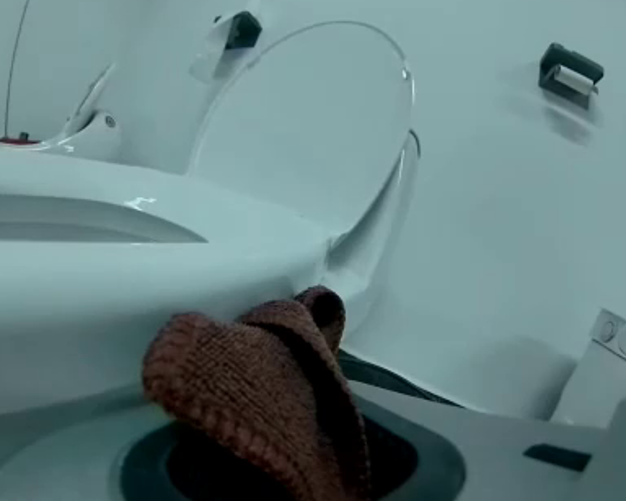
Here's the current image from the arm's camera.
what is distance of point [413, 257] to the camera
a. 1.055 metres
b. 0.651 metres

b.

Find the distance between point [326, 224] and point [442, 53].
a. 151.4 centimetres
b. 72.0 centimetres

b.

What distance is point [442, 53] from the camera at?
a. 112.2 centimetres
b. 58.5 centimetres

b.

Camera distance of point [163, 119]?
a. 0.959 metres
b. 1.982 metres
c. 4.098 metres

a.

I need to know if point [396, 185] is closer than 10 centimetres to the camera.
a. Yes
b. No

b.

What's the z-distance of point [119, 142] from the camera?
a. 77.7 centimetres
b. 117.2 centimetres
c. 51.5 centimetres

a.

